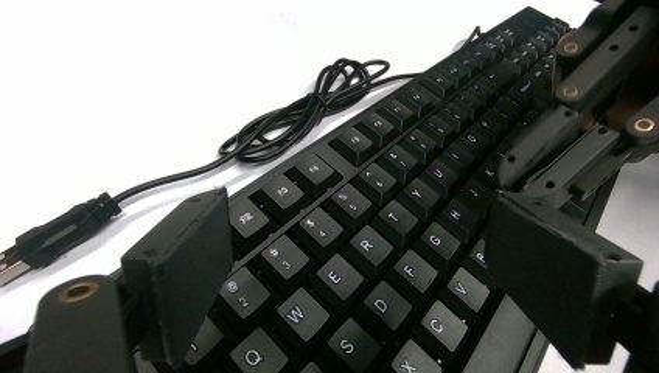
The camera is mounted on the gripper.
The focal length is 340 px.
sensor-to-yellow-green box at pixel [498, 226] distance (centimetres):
Not in view
distance between point [174, 170] and point [313, 149] (centimetres):
6.9
distance camera to point [381, 221] (centimetres):
14.2
